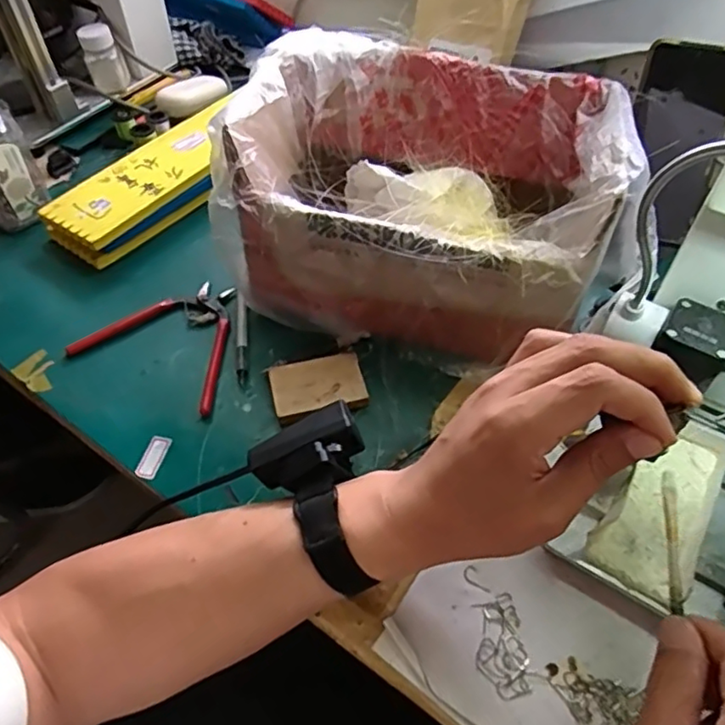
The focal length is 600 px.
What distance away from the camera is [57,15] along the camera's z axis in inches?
27.27

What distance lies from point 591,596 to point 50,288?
51.7 centimetres

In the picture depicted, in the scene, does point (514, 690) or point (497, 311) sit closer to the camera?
point (514, 690)

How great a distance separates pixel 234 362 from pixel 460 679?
0.937 feet

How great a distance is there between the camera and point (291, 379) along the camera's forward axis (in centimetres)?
47.3

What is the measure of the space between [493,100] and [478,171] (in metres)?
0.055

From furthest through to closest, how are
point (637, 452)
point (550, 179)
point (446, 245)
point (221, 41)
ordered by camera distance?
point (221, 41) → point (550, 179) → point (446, 245) → point (637, 452)

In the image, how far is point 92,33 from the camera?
67.9 centimetres

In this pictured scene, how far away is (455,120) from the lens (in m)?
0.490

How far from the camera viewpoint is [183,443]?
45.3 cm

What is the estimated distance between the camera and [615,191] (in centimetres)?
36.7

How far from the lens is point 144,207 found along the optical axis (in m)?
0.570

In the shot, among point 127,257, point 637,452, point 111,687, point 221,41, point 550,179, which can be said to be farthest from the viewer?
point 221,41

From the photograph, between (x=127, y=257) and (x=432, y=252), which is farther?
(x=127, y=257)

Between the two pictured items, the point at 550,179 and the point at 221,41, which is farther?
the point at 221,41

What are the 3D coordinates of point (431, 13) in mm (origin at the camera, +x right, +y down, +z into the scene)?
(74, -376, 642)

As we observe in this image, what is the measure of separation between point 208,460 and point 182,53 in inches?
23.27

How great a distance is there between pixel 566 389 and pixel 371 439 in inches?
8.30

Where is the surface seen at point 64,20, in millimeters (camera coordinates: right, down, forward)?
(-350, -402, 702)

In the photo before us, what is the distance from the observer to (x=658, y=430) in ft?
0.916

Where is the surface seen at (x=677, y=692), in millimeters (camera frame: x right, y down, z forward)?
(142, 149, 270)

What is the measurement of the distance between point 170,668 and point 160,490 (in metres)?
0.130

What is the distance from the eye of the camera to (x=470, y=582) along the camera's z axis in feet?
1.261
